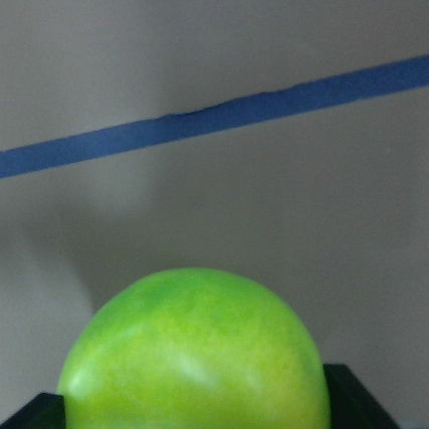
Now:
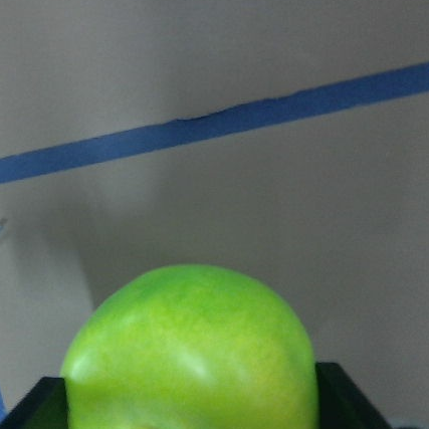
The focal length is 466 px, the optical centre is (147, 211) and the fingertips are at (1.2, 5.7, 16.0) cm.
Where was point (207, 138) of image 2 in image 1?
[202, 133]
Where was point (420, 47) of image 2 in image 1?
[422, 37]
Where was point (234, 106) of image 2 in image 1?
[230, 101]
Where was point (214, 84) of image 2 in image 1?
[209, 77]
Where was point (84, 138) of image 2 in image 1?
[74, 134]
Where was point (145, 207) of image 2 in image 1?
[138, 205]
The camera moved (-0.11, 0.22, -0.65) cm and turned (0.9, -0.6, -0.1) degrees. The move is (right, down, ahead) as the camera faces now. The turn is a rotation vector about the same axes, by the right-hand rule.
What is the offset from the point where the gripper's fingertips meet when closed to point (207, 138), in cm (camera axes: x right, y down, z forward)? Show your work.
In image 1: (202, 133)
Lens distortion: small
Without the rotation = (202, 133) rotated by (-0.9, 0.6, 0.1) degrees = (207, 141)
Parallax in y = 141 - 138 = 3 px, too small to triangulate
Depth ≈ 16.9 cm
Right of the camera = (x - centre x) * depth / focal length = (207 - 147) * 16.9 / 466 = 2.2 cm
Down from the camera = (y - centre y) * depth / focal length = (138 - 211) * 16.9 / 466 = -2.6 cm
Offset = (right, down, depth) - fingertips = (2.2, -2.6, 16.9) - (1.2, 5.7, 16.0) = (1.0, -8.3, 0.9) cm
Between the fingers? no
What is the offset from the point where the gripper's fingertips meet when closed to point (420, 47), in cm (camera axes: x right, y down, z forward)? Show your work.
In image 1: (422, 37)
Lens distortion: small
Without the rotation = (422, 37) rotated by (-0.9, 0.6, 0.1) degrees = (427, 45)
Parallax in x = 427 - 420 = 7 px, too small to triangulate
Depth ≈ 15.6 cm
Right of the camera = (x - centre x) * depth / focal length = (420 - 147) * 15.6 / 466 = 9.1 cm
Down from the camera = (y - centre y) * depth / focal length = (47 - 211) * 15.6 / 466 = -5.5 cm
Offset = (right, down, depth) - fingertips = (9.1, -5.5, 15.6) - (1.2, 5.7, 16.0) = (7.9, -11.2, -0.4) cm
Between the fingers? no
